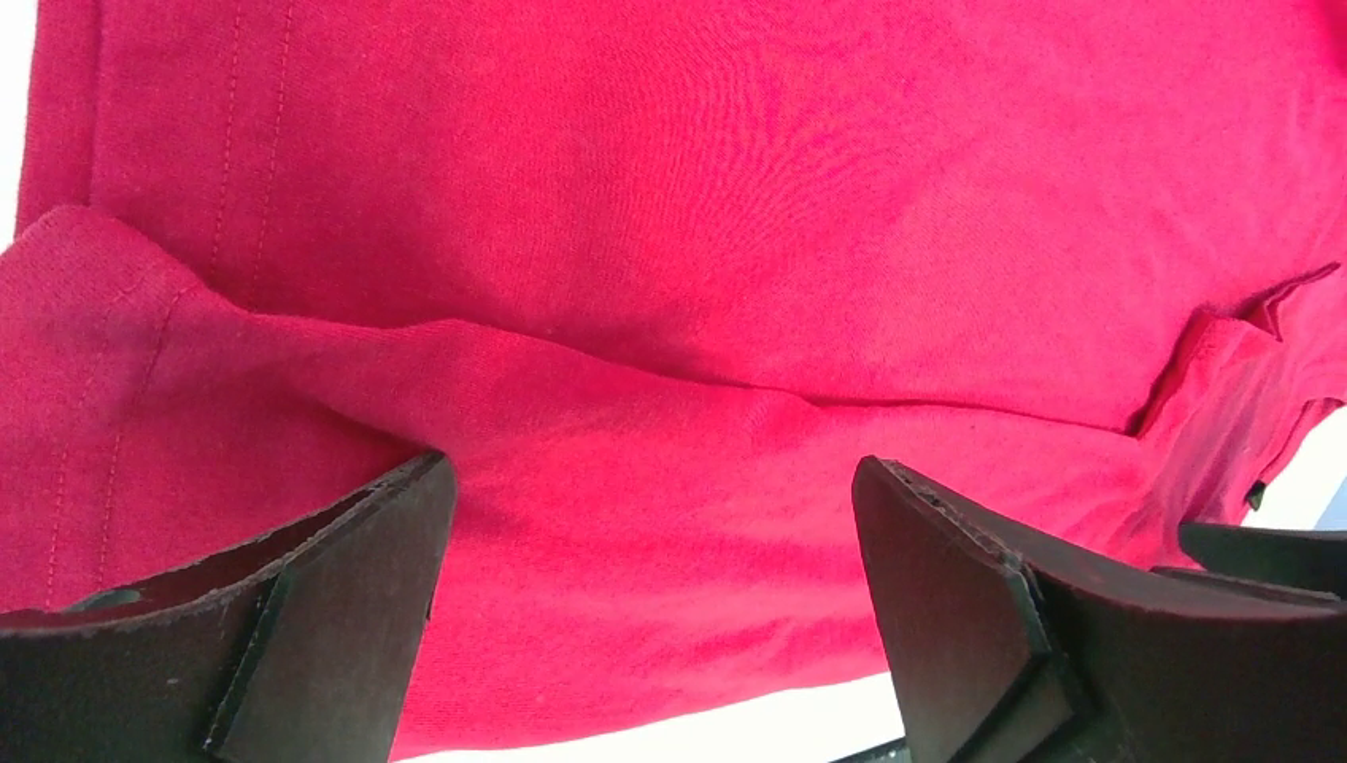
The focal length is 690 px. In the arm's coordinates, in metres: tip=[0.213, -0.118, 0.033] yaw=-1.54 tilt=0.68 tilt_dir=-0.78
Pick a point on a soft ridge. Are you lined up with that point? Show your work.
Soft ridge: pixel (636, 374)
Where the gripper would land if lowered vertically: (616, 427)
Gap right in the image ~ 0.007 m
Gap up in the image ~ 0.011 m
Image right, in the arm's axes = (cos(yaw), sin(yaw)) = (cos(-1.54), sin(-1.54)) = (0.031, -1.000)
Image up, in the arm's axes = (-sin(yaw), cos(yaw)) = (1.000, 0.031)
Move = gap right * image right + gap up * image up = 0.007 * (0.031, -1.000) + 0.011 * (1.000, 0.031) = (0.011, -0.007) m
Goal = tip + move = (0.213, -0.118) + (0.011, -0.007) = (0.224, -0.125) m
Length of the move = sqrt(0.011**2 + (-0.007)**2) = 0.013 m
Lined up (within 0.02 m)? 0.013 < 0.02, so yes
